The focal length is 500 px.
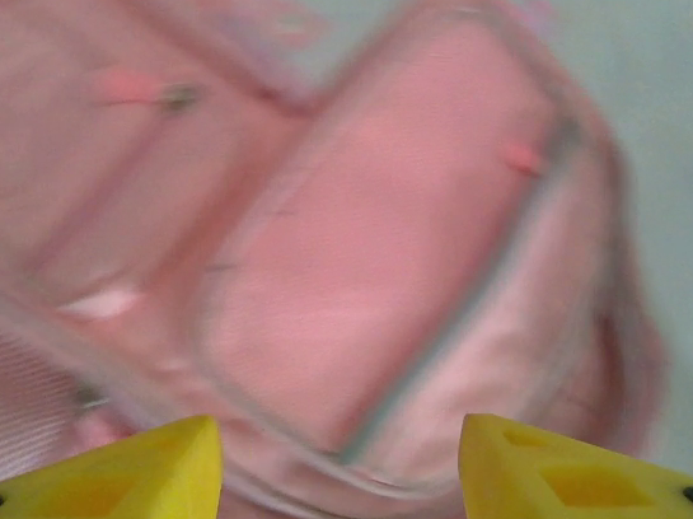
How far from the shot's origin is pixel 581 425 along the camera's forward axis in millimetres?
264

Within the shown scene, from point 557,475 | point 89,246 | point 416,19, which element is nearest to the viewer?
point 557,475

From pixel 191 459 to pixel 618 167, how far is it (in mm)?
302

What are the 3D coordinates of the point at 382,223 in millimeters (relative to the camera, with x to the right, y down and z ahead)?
(15, -15, 214)

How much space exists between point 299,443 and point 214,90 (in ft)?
0.501

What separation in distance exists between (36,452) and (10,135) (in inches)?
5.02

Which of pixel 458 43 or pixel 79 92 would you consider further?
pixel 458 43

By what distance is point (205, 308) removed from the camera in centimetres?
19.1

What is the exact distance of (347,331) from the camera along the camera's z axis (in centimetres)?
20.4

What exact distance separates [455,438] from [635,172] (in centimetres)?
30.5

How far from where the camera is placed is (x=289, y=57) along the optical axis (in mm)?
229

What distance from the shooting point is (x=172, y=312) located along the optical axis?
7.65 inches

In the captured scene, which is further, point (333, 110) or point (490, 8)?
point (490, 8)

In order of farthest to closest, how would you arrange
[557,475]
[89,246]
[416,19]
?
[416,19]
[89,246]
[557,475]

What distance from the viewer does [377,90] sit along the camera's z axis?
0.234 meters

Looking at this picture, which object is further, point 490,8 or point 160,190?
point 490,8

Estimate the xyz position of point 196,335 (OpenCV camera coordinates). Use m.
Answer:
(-0.058, 0.029, 0.191)

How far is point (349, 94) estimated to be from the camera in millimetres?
229

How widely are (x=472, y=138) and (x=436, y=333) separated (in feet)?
0.321

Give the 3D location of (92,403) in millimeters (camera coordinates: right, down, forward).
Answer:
(-102, 58, 196)

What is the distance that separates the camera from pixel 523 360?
0.232 metres

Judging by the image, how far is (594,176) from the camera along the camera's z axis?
27.4 cm

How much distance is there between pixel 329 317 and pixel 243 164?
7.2 centimetres
